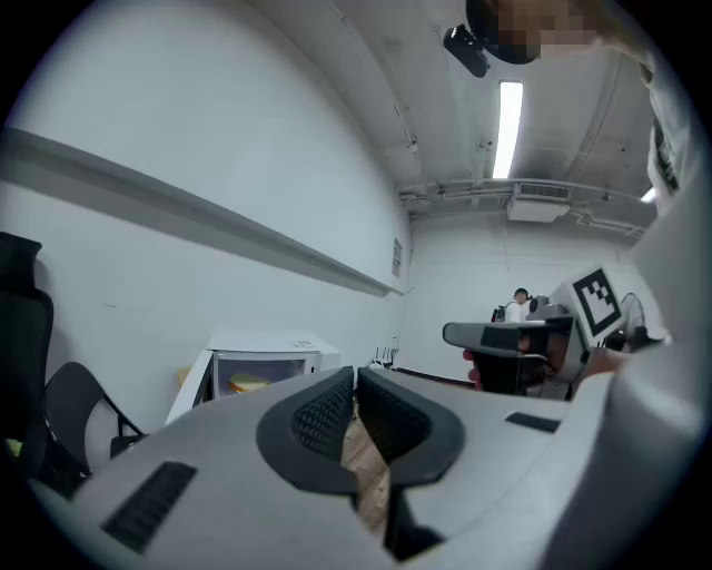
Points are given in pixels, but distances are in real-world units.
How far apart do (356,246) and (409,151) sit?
1435 mm

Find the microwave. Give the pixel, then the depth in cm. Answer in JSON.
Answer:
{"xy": [267, 359], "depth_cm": 47.6}

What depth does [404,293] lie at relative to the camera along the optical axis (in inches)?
118.85

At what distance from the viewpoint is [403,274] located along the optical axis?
9.618 feet

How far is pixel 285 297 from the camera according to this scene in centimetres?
110.2

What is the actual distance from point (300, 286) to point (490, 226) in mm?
3475

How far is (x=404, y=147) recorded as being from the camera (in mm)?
1655

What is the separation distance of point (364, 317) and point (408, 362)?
165.2 cm

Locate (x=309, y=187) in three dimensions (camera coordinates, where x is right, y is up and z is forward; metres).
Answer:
(-0.305, 0.660, 1.019)

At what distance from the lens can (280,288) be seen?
42.08 inches

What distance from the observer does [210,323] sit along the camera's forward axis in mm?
689

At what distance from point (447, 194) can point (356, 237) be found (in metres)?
2.16

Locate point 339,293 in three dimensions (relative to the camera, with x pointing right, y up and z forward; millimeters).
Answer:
(-150, -81, 1643)

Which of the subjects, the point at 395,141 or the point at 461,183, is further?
the point at 461,183

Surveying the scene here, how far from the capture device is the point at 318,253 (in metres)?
1.19

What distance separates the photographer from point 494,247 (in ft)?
8.30

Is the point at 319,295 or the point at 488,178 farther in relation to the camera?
the point at 488,178
